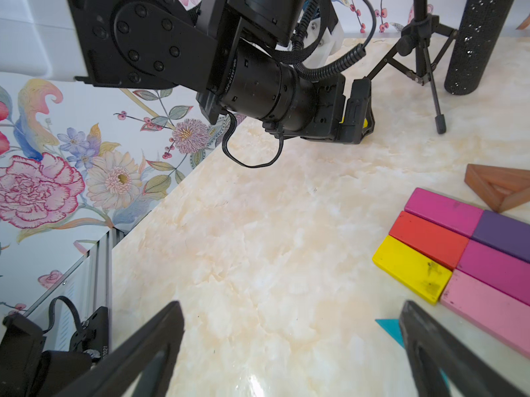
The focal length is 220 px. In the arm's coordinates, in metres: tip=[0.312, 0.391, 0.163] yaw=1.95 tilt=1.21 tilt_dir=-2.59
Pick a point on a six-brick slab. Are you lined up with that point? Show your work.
Six-brick slab: pixel (479, 254)
Where the gripper would land if lowered vertically: (363, 358)
Error right in the picture ≈ 0.113 m
Error up in the picture ≈ 0.060 m
Picture right, in the arm's axes = (cos(yaw), sin(yaw)) = (cos(1.95), sin(1.95)) = (-0.370, 0.929)
Picture up, in the arm's axes = (-sin(yaw), cos(yaw)) = (-0.929, -0.370)
Move = error right * picture right + error up * picture up = 0.113 * (-0.370, 0.929) + 0.060 * (-0.929, -0.370) = (-0.098, 0.083) m
Target = tip + move = (0.312, 0.391) + (-0.098, 0.083) = (0.214, 0.474) m
Distance to move = sqrt((-0.098)^2 + 0.083^2) = 0.128 m
Lined up (within 0.02 m)? 0.128 >= 0.02, so no
